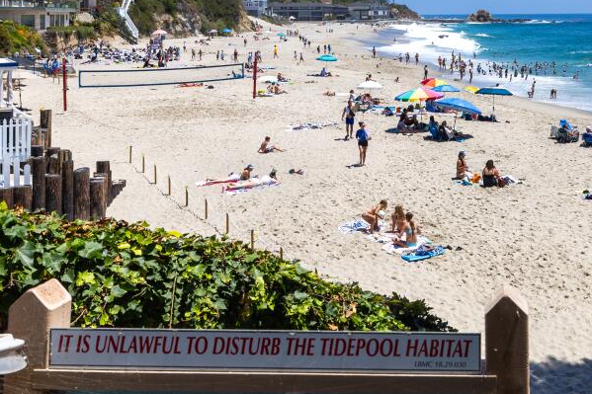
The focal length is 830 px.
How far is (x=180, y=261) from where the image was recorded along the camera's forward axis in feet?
18.6

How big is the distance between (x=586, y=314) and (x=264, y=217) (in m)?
7.04

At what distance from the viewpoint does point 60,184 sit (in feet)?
41.0

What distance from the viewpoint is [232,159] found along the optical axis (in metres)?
23.6

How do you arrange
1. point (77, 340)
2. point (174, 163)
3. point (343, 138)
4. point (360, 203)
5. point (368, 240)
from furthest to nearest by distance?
point (343, 138) → point (174, 163) → point (360, 203) → point (368, 240) → point (77, 340)

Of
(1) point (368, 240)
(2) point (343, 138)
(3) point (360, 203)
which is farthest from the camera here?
(2) point (343, 138)

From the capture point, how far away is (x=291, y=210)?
18.1 metres

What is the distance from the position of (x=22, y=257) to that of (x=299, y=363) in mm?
2183

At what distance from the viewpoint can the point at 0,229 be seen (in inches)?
206

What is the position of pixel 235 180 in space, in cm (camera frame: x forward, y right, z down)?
(2042, -149, -41)

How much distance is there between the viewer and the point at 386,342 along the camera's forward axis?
390cm

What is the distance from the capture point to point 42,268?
5185 mm

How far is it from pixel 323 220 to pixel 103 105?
66.8ft

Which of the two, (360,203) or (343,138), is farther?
(343,138)

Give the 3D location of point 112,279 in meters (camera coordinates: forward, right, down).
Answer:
(5.29, -1.19, 0.54)

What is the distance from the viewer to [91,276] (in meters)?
5.22

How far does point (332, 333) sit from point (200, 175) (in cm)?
1779

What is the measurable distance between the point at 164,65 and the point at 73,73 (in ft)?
35.0

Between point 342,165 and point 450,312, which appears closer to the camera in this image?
point 450,312

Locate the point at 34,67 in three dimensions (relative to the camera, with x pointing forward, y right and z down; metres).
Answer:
(48.82, -15.62, -7.73)

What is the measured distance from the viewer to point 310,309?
230 inches

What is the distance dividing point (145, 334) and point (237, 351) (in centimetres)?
43

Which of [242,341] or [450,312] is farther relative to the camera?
[450,312]
